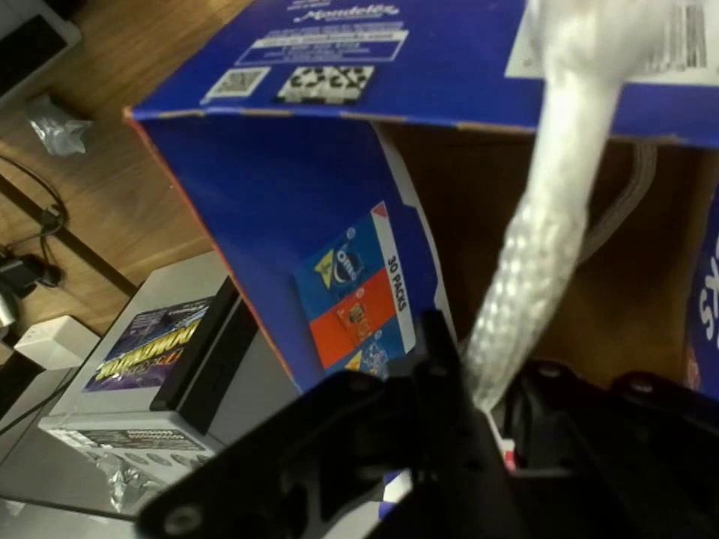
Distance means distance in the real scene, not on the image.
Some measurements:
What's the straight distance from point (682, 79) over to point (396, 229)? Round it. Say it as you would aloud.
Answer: Fourteen centimetres.
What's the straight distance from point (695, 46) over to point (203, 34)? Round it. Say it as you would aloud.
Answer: Thirty-six centimetres.
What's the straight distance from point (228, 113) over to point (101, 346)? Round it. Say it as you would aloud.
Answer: Fifty-three centimetres.
